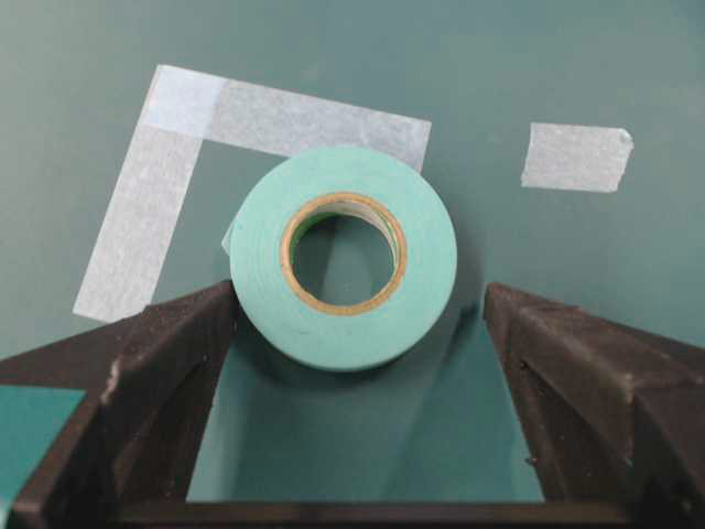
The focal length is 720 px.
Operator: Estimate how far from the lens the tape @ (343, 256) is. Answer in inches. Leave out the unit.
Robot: 7.1
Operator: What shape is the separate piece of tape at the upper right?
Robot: It is roughly a rectangle.
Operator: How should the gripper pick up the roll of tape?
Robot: Close the fingers gently on opposite sides of its outer edge, then lift it straight up.
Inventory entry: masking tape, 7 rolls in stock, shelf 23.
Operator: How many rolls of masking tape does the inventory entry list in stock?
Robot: The entry lists 7 rolls in stock.
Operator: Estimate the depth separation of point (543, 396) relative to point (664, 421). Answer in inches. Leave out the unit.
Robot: 1.7
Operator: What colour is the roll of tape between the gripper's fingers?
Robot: Pale bluish green
